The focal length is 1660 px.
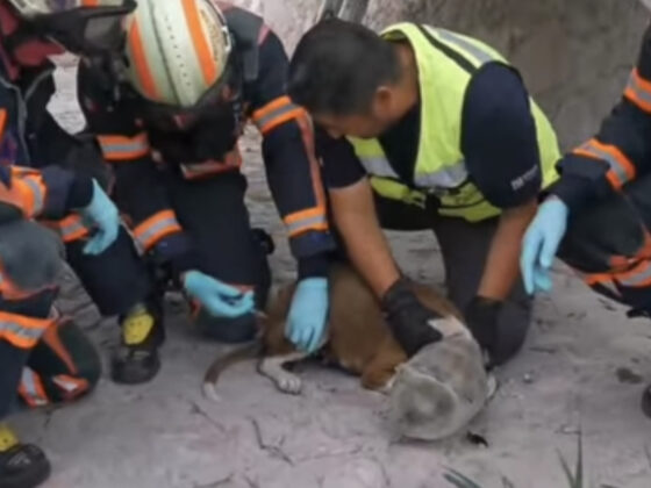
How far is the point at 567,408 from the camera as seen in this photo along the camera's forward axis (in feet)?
10.1

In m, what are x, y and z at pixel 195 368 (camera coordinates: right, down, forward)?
(-0.26, 0.25, 3.30)

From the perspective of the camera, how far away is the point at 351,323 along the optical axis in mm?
3216

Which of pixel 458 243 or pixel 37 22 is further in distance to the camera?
pixel 458 243

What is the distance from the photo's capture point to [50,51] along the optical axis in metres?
3.01

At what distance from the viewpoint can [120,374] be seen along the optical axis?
324 cm

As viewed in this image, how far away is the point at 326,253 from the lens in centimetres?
329

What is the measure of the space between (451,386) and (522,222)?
450 millimetres

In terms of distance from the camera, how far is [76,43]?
116 inches

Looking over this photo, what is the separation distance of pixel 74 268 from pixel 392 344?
64cm

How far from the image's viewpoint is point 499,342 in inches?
127

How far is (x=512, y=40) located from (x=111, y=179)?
158 cm

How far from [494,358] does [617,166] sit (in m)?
0.48

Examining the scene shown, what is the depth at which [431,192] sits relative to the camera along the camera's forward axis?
10.8ft

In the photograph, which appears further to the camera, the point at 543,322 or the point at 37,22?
the point at 543,322

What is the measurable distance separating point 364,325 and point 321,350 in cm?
12

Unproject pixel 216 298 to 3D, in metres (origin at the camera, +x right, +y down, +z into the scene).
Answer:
(-0.22, 0.11, 3.32)

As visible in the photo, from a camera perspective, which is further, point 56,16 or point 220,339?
point 220,339

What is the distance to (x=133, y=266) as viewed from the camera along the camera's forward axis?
3276 millimetres

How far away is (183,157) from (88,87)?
240mm

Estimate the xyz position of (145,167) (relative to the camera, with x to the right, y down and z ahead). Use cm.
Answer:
(-36, -15, 337)
